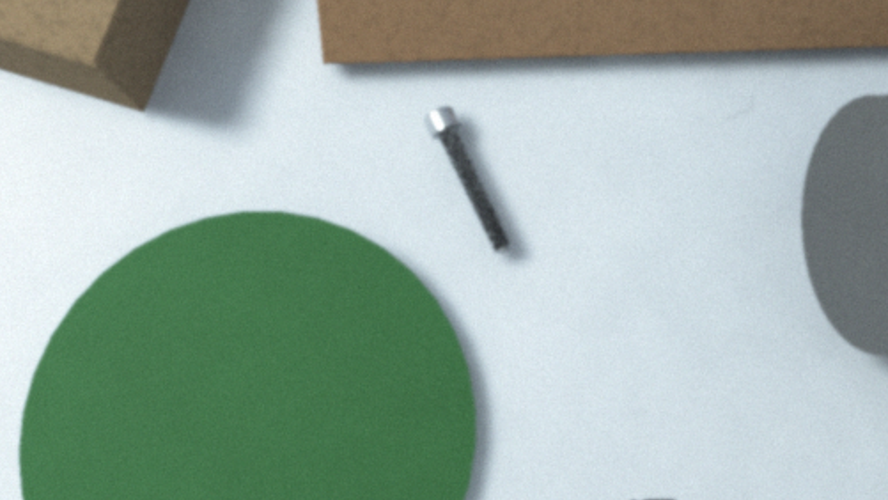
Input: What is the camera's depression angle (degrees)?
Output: About 80°
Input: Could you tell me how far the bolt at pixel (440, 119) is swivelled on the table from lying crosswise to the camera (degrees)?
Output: About 65°
